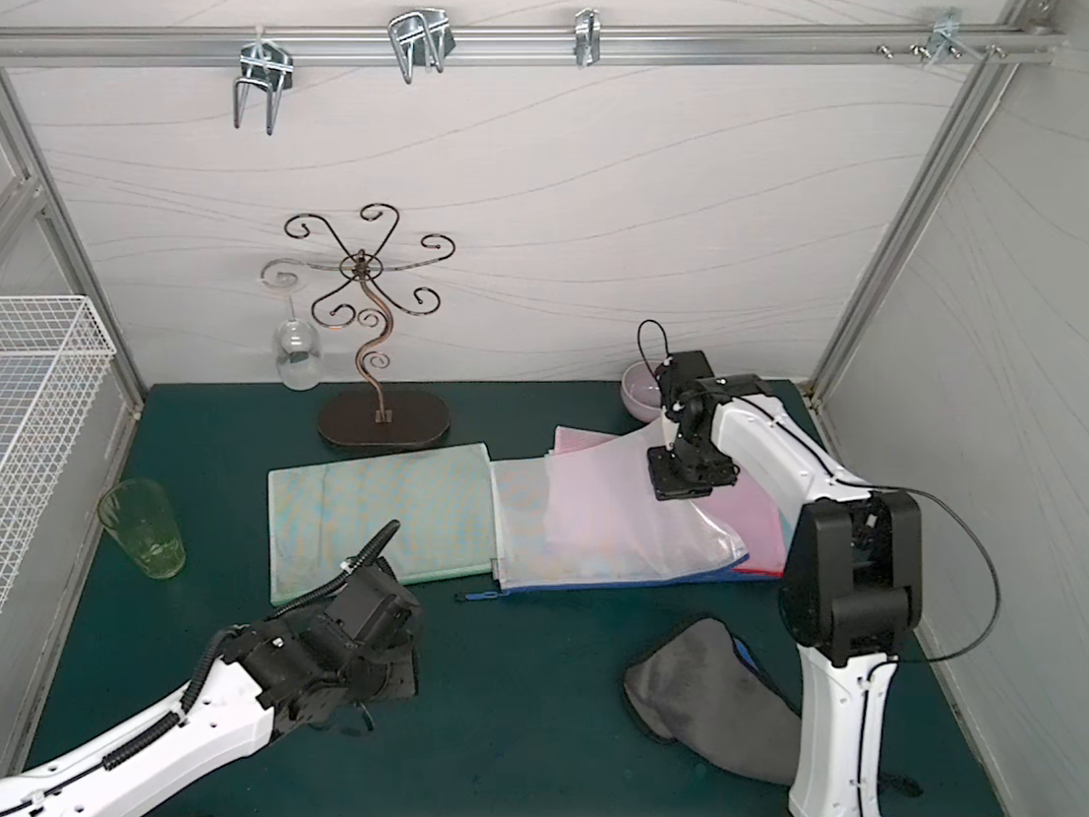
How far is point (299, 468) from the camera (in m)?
1.126
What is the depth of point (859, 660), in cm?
59.9
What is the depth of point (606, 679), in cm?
93.0
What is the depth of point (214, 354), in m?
1.200
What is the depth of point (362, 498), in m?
1.100
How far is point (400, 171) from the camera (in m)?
0.970
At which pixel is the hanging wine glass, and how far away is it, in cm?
(297, 344), 98.0 cm
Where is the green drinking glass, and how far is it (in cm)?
(138, 514), 96.3 cm
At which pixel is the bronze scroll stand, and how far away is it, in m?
(375, 417), 1.177 m
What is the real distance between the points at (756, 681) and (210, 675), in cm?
69.0
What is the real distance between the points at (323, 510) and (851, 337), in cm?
88.6
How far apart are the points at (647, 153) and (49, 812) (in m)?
0.954
